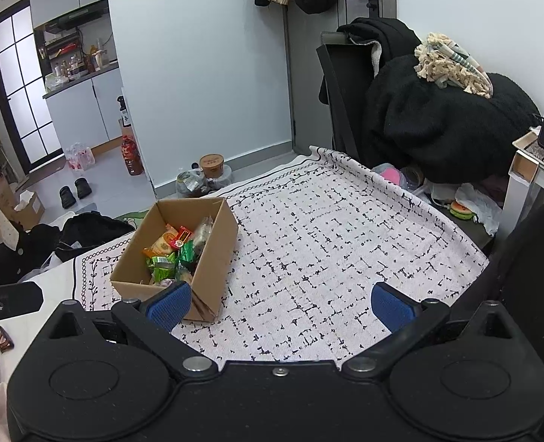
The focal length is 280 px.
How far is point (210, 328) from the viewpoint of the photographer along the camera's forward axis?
401 millimetres

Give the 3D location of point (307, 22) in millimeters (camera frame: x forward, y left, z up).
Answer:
(1148, -169, 997)

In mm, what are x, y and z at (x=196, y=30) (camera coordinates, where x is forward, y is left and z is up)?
(1129, 384, 943)

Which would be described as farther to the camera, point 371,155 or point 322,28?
point 322,28

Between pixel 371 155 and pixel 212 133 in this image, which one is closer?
pixel 371 155

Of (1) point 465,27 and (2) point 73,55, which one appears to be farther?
(2) point 73,55

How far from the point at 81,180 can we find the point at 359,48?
1908mm

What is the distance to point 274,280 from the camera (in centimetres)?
45.8

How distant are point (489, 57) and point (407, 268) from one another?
2.240ft

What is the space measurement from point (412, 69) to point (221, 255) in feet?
1.888

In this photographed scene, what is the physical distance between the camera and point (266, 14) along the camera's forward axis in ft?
3.999

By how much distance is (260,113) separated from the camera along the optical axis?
156.7 cm

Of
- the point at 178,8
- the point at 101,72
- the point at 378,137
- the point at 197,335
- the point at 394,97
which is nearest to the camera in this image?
the point at 197,335

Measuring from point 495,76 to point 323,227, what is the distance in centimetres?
59.2

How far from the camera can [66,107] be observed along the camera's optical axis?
71.95 inches

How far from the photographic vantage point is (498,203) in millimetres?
519

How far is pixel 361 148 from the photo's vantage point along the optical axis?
0.607m

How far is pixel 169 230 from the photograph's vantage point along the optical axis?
0.530m

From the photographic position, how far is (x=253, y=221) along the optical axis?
572 mm

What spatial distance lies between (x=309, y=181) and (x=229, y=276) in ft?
0.989

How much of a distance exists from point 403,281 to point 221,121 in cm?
135.2

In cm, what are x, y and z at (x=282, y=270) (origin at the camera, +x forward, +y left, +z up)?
(47.1, -1.8, -8.3)

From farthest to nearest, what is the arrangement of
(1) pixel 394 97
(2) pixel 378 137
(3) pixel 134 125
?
(3) pixel 134 125, (2) pixel 378 137, (1) pixel 394 97
